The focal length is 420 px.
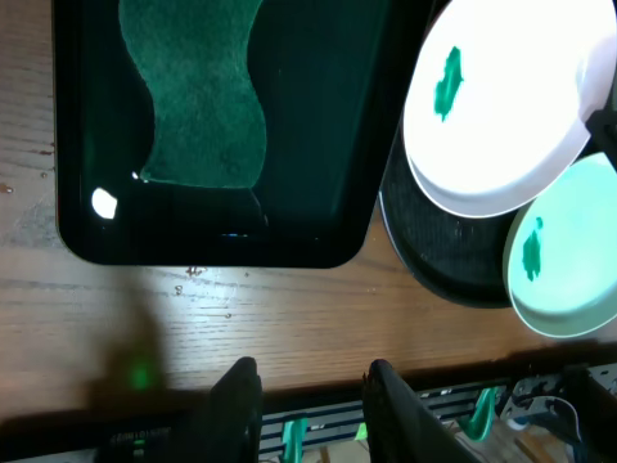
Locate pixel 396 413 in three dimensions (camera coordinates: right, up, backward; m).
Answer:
(0.014, -0.029, -0.067)

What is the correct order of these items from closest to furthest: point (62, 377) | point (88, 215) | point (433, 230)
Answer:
point (88, 215)
point (62, 377)
point (433, 230)

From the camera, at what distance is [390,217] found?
0.33 m

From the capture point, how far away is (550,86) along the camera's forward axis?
1.073 feet

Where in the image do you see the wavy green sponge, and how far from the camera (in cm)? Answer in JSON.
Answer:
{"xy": [201, 104], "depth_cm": 22.8}

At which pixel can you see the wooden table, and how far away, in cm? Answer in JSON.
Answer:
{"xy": [3, 320], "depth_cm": 27.4}

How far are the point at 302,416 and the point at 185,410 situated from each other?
4.14 inches

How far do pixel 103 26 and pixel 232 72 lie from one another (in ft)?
0.23

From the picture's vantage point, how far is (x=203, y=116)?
231 mm

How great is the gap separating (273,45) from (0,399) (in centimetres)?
30.9

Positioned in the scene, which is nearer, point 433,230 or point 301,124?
point 301,124

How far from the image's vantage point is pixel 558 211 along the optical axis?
0.38m

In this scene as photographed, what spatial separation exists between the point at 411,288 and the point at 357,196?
0.13 m

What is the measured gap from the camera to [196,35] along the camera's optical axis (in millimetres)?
212

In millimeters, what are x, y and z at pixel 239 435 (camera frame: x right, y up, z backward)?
(-12, -37, -75)

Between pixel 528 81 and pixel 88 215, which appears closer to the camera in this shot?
pixel 88 215

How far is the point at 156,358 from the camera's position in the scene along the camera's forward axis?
0.33 m

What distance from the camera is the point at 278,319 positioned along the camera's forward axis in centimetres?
35.0

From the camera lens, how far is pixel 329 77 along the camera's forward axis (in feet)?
0.88

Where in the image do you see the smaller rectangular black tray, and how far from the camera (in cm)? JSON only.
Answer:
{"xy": [91, 129], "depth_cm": 23.7}
